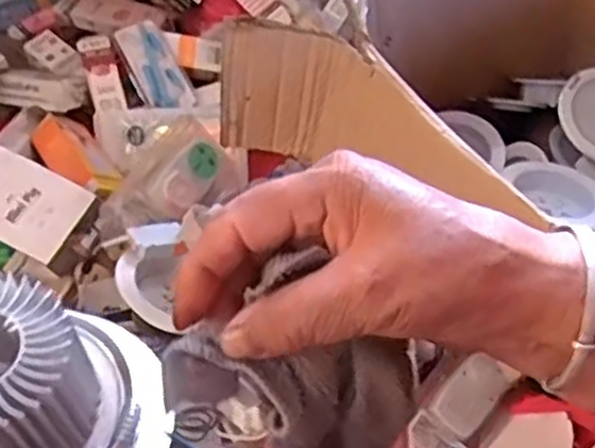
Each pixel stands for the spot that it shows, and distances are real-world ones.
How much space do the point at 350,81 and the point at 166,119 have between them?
15.31 inches

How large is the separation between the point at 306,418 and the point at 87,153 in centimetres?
90.6

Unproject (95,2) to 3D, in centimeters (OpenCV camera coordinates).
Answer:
(-30.8, -33.8, 125.6)

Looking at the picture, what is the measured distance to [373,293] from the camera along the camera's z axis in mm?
249

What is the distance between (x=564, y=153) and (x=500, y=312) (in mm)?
778

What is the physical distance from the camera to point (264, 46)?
783 mm

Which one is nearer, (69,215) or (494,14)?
(69,215)

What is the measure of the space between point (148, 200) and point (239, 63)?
0.705ft

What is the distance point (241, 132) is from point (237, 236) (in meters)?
0.596

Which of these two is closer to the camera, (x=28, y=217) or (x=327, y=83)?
(x=327, y=83)

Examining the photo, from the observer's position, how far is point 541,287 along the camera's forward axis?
257 millimetres

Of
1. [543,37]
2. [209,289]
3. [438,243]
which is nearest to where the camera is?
[438,243]

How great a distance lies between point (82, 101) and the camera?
116.5 cm

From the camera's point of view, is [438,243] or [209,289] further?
[209,289]

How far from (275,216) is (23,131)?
931 millimetres

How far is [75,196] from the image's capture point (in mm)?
935

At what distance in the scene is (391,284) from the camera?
248mm

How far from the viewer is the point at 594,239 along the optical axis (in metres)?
0.274

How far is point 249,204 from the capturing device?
0.887 feet

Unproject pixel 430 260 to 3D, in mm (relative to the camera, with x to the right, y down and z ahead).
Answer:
(43, 12, 249)

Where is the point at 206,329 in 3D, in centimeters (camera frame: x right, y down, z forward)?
(-3.1, 3.7, 27.3)

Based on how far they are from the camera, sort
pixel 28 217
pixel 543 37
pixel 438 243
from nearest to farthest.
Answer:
pixel 438 243
pixel 28 217
pixel 543 37

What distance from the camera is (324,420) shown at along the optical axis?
0.916ft
